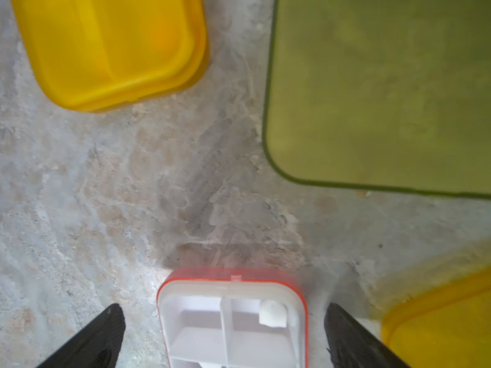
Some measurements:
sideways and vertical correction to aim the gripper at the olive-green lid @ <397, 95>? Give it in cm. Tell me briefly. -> Move the gripper 6.3 cm to the right and 8.5 cm up.
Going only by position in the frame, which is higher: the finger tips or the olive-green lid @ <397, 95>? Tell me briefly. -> In the frame, the olive-green lid @ <397, 95> appears higher than the finger tips.
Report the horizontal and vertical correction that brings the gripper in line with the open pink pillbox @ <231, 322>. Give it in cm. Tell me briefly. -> 0.5 cm to the right and 1.5 cm down.
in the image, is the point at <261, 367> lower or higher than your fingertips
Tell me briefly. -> In the image, the point at <261, 367> appears lower than the fingertips.
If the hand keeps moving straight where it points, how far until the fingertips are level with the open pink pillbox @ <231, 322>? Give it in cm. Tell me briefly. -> Something like 0.6 cm.
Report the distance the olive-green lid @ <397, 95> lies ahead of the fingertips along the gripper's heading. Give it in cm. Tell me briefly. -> Around 1.9 cm to go.
